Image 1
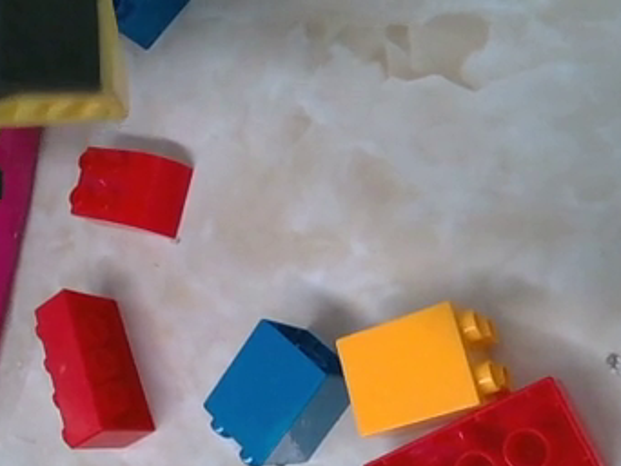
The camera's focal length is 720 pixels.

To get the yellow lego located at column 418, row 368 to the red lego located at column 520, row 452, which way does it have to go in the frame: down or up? down
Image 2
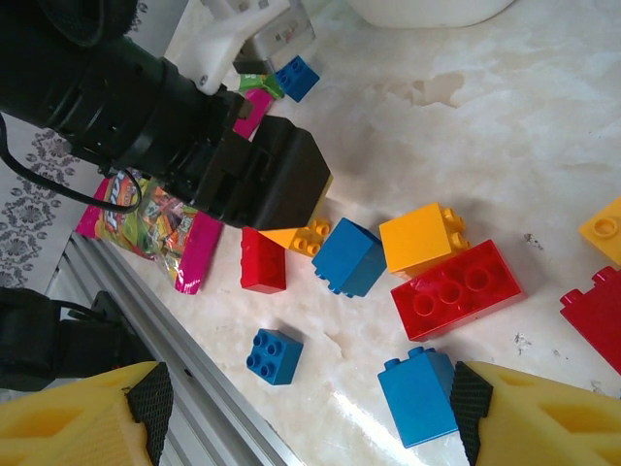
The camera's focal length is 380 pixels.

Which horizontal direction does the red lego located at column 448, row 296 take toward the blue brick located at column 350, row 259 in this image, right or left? left
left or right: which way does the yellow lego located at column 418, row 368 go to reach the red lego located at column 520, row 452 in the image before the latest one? right
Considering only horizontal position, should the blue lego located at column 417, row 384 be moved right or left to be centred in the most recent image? left
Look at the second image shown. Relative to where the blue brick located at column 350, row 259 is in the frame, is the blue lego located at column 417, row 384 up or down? down
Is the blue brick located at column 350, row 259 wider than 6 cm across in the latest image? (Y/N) N
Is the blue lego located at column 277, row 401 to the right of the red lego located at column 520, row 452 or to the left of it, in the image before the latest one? left
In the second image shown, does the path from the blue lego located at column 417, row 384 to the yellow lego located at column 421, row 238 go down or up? up
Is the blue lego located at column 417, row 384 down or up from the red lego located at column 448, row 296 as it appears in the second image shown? down
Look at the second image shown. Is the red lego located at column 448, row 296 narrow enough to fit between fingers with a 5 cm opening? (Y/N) Y
